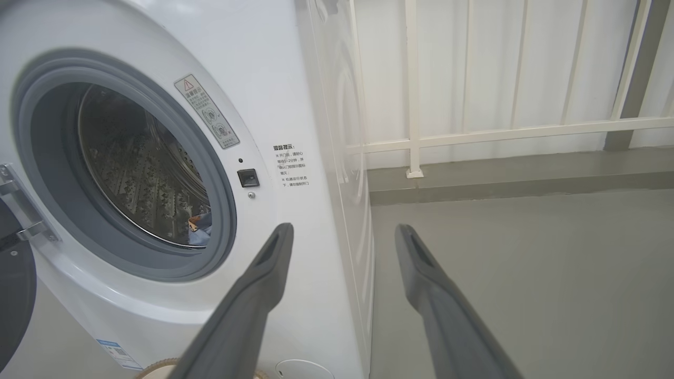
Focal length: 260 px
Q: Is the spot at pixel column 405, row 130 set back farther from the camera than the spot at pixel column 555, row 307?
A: Yes
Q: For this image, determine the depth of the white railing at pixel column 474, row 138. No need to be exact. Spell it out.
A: One hundred seven centimetres
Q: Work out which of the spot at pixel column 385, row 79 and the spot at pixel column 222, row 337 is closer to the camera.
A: The spot at pixel column 222, row 337
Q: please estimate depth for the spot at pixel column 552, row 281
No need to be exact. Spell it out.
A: Sixty-five centimetres
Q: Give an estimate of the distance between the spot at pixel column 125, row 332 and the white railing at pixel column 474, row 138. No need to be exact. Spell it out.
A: One hundred twenty-seven centimetres
